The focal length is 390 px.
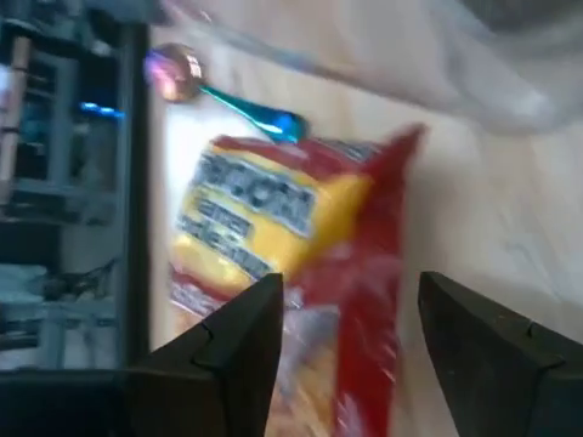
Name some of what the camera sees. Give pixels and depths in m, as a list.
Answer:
- packet (293,262): 0.116 m

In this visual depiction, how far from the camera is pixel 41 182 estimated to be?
307.0cm

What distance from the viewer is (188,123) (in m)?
0.28

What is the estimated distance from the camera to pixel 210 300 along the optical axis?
141 millimetres

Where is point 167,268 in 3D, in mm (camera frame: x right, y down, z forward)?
(-88, 36, 287)

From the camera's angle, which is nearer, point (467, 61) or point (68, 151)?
point (467, 61)

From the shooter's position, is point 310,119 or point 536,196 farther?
point 310,119

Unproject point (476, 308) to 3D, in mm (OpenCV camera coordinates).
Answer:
(38, 19, 78)

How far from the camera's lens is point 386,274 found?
11.1cm

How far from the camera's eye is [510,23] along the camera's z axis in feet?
0.35

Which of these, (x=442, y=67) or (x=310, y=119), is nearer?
(x=442, y=67)

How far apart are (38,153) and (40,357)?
1.53m

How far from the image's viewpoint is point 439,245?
11.6 cm

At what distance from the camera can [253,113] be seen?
0.21 meters

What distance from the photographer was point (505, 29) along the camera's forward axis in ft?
0.35

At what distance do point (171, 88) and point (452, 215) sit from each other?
0.783 feet

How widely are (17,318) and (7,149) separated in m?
1.27

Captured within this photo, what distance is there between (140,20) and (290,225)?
0.39 metres
